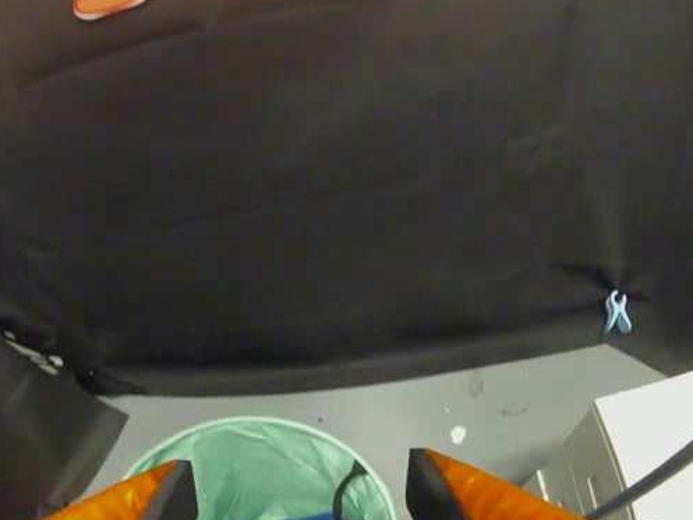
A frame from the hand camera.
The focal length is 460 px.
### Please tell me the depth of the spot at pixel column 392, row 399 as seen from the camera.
1.170 m

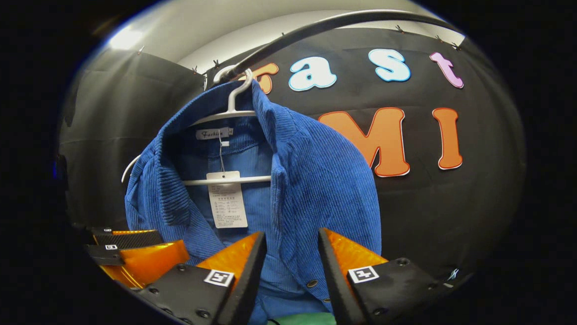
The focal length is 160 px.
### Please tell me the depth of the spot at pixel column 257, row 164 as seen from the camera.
0.203 m

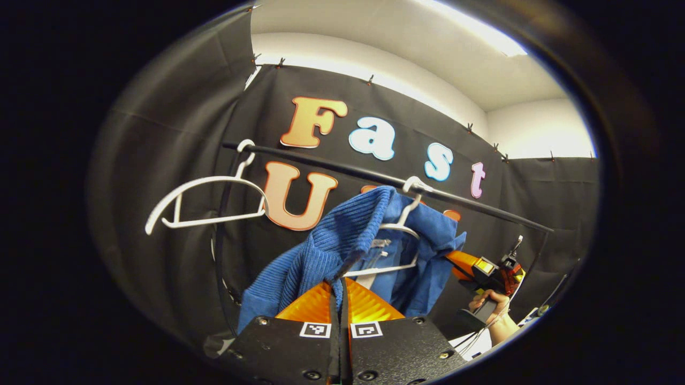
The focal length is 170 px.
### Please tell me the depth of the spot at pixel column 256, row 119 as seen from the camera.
0.690 m

